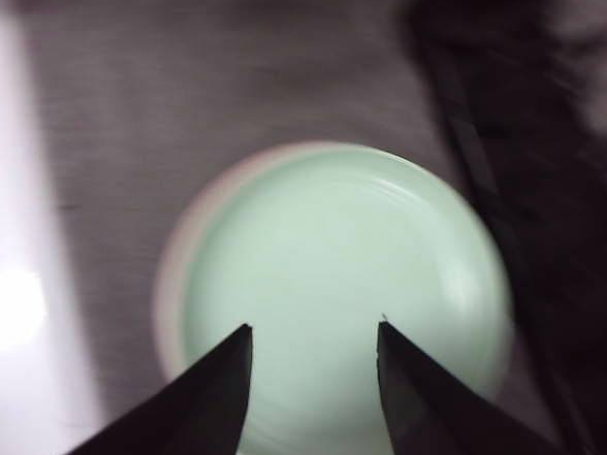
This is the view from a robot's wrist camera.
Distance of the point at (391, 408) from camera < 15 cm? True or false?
True.
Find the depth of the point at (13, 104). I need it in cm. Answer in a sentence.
I'd estimate 29.8 cm.
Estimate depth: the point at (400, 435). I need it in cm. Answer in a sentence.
That's 10.0 cm.
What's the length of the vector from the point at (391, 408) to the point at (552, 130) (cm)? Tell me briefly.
~30.8 cm
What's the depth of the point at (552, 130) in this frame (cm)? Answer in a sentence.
Its depth is about 34.0 cm.
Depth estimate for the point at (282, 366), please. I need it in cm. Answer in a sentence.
It's about 29.0 cm away.
